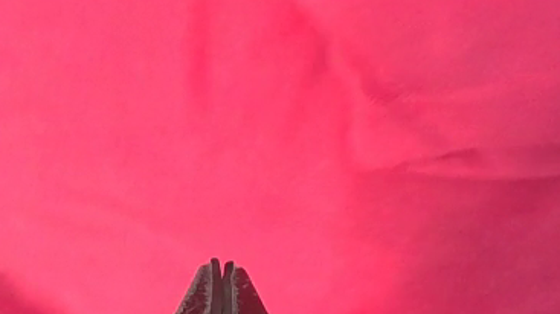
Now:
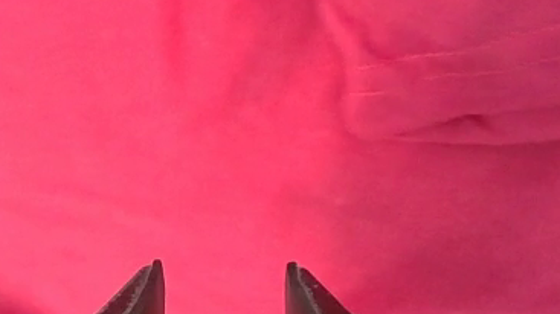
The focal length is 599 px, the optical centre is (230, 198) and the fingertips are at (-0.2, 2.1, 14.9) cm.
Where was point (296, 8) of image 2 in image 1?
[308, 50]
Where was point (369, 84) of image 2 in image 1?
[370, 120]
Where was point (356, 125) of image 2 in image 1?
[360, 156]
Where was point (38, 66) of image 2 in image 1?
[76, 89]
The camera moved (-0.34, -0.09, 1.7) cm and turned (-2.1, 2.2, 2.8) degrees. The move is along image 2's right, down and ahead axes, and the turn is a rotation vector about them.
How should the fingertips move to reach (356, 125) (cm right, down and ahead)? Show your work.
Same point in image 1: (360, 156)
Lens distortion: small
Corrected for the turn = (360, 156) rotated by (2.1, -2.2, -2.8) degrees = (334, 129)
Parallax in x = 334 - 356 = -22 px
Pixels from centre = 334 - 230 = 104 px
Depth = (focal length * move right - pixels from centre * move ahead) / parallax = (599 * (-0.34) - 104 * 1.7) / (-22) = (-203.66 - 176.8) / (-22) = -380.46 / (-22) = 17.3 cm
Right of the camera = (x - centre x) * depth / focal length = (356 - 230) * 17.3 / 599 = 3.6 cm
Down from the camera = (y - centre y) * depth / focal length = (125 - 198) * 17.3 / 599 = -2.1 cm
Offset = (right, down, depth) - fingertips = (3.6, -2.1, 17.3) - (-0.2, 2.1, 14.9) = (3.8, -4.2, 2.4) cm
Would closing now pinch that exact spot? no
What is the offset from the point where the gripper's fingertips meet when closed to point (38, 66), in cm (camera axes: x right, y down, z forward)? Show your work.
Same point in image 1: (76, 89)
Lens distortion: small
Corrected for the turn = (76, 89) rotated by (2.1, -2.2, -2.8) degrees = (44, 73)
Parallax in y = 73 - 66 = 7 px, too small to triangulate
Estimated depth ~ 19.4 cm
Right of the camera = (x - centre x) * depth / focal length = (38 - 230) * 19.4 / 599 = -6.2 cm
Down from the camera = (y - centre y) * depth / focal length = (66 - 198) * 19.4 / 599 = -4.3 cm
Offset = (right, down, depth) - fingertips = (-6.2, -4.3, 19.4) - (-0.2, 2.1, 14.9) = (-6.0, -6.4, 4.5) cm
Would closing now pinch that exact spot? no
